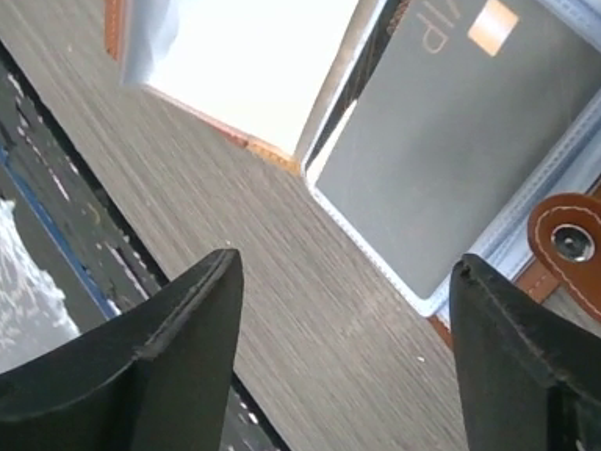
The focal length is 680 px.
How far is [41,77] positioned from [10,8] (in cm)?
3.5

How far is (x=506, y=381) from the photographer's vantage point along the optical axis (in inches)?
3.60

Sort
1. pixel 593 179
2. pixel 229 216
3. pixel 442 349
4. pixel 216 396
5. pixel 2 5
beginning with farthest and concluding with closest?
1. pixel 2 5
2. pixel 229 216
3. pixel 442 349
4. pixel 593 179
5. pixel 216 396

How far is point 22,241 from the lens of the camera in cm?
41.9

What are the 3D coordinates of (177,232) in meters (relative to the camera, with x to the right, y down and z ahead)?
(-0.052, 0.003, 0.299)

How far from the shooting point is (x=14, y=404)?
0.070 metres

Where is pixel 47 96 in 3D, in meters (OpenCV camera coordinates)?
(-0.122, -0.063, 0.336)

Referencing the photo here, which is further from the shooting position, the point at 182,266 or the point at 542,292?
the point at 182,266

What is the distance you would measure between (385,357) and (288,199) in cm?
6.4

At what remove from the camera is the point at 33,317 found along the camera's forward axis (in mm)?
459

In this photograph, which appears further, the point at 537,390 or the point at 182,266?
the point at 182,266

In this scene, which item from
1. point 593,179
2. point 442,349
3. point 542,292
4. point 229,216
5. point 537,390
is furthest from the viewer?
point 229,216

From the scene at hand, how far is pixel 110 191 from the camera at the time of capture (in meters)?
0.328

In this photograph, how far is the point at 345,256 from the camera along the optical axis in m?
0.228

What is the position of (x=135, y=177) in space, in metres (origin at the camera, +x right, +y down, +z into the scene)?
(-0.072, -0.021, 0.306)

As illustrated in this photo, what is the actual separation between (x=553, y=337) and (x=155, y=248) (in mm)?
246

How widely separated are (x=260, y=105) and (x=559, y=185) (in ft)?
0.290

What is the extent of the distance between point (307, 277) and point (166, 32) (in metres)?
0.102

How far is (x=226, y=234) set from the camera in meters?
0.274

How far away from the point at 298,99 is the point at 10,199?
0.902 feet

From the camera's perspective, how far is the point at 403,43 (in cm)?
16.4

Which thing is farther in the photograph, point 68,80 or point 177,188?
point 68,80

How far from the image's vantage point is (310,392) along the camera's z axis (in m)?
0.274
